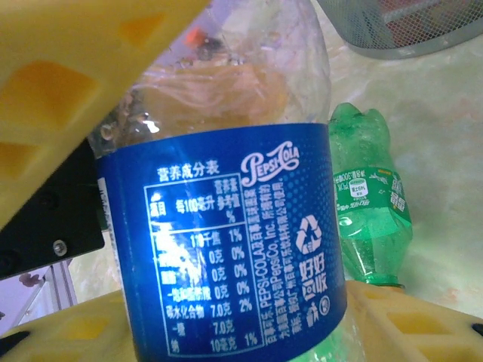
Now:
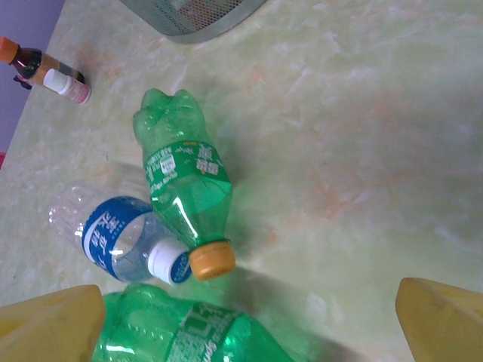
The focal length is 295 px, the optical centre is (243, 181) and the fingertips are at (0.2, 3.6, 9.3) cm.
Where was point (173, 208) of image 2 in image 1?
[354, 235]
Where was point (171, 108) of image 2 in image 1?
[363, 127]
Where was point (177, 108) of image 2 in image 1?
[369, 129]
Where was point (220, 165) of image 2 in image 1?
[405, 202]
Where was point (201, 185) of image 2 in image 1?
[391, 221]
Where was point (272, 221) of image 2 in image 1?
[454, 281]
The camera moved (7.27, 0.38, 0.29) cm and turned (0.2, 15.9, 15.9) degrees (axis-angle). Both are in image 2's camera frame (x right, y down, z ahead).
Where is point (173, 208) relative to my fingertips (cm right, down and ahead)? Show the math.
In image 1: (354, 235)
Lens distortion: small
Without the rotation = (354, 235) rotated by (-0.2, -15.9, -15.9) degrees = (278, 213)
Parallax in x = 278 - 173 = 105 px
Pixels from centre = 278 - 243 = 35 px
Depth = (focal length × move right - pixels from centre × move ahead) / parallax = (295 × 7.27 - 35 × 0.29) / 105 = (2144.65 - 10.15) / 105 = 2134.5 / 105 = 20.3 cm
Right of the camera = (x - centre x) × depth / focal length = (173 - 243) × 20.3 / 295 = -4.8 cm
Down from the camera = (y - centre y) × depth / focal length = (208 - 181) × 20.3 / 295 = 1.9 cm
Offset = (right, down, depth) - fingertips = (-4.8, 1.9, 20.3) - (0.2, 3.6, 9.3) = (-5.0, -1.7, 11.0) cm
Would closing now pinch that exact spot? no
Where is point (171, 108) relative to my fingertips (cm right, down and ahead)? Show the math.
In image 1: (363, 127)
Lens distortion: small
Without the rotation = (363, 127) rotated by (-0.2, -15.9, -15.9) degrees = (259, 113)
Parallax in x = 259 - 171 = 88 px
Pixels from centre = 259 - 243 = 16 px
Depth = (focal length × move right - pixels from centre × move ahead) / parallax = (295 × 7.27 - 16 × 0.29) / 88 = (2144.65 - 4.64) / 88 = 2140.01 / 88 = 24.3 cm
Right of the camera = (x - centre x) × depth / focal length = (171 - 243) × 24.3 / 295 = -5.9 cm
Down from the camera = (y - centre y) × depth / focal length = (108 - 181) × 24.3 / 295 = -6.0 cm
Offset = (right, down, depth) - fingertips = (-5.9, -6.0, 24.3) - (0.2, 3.6, 9.3) = (-6.1, -9.6, 15.0) cm
Would closing now pinch that exact spot? no
